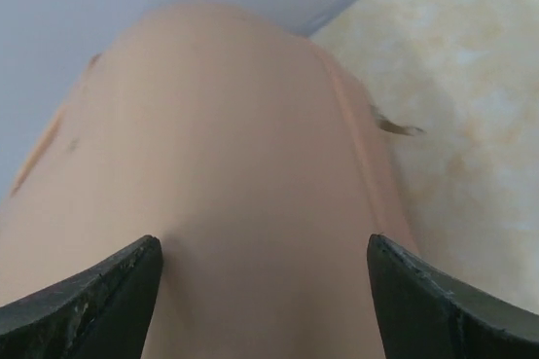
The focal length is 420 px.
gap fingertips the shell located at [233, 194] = 1.0 inches.
